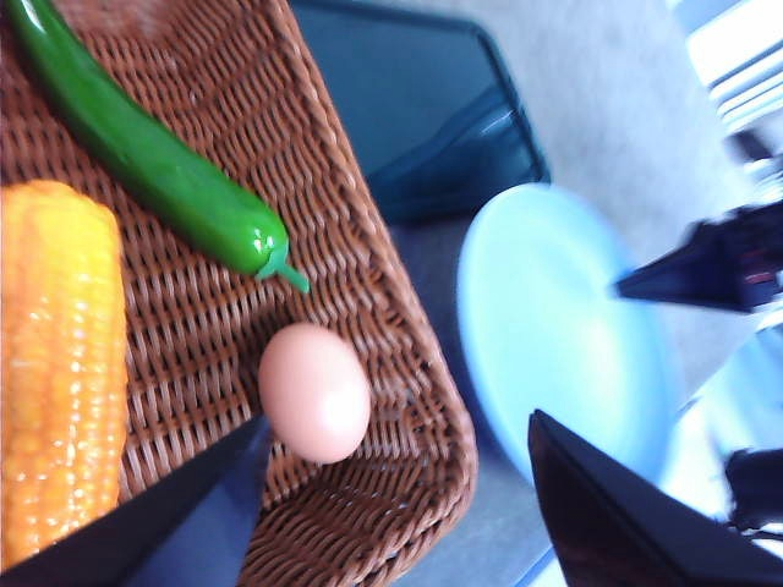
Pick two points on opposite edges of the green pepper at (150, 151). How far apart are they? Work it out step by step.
Real span ≈ 2.8 cm
Edges: (122, 182), (169, 132)
Apparent span = √((169 − 122)² + (182 − 132)²) = 69 px
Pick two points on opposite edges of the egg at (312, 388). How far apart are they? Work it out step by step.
Real span ≈ 5.9 cm
Edges: (283, 329), (346, 456)
Apparent span = √((346 − 283)² + (456 − 329)²) = 142 px
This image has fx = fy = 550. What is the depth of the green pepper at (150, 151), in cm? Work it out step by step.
Distance = focal length × real span / apparent span = 550 × 2.8 / 69 = 22.3 cm
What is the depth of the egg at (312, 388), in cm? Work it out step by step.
Distance = focal length × real span / apparent span = 550 × 5.9 / 142 = 22.9 cm
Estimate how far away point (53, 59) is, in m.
0.21
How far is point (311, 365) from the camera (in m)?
0.23
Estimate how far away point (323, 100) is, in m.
0.25
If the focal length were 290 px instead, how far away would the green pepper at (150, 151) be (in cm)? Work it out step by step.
Distance = focal length × real span / apparent span = 290 × 2.8 / 69 = 11.8 cm
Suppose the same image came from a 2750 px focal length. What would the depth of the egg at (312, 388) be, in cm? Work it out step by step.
Distance = focal length × real span / apparent span = 2750 × 5.9 / 142 = 114.3 cm
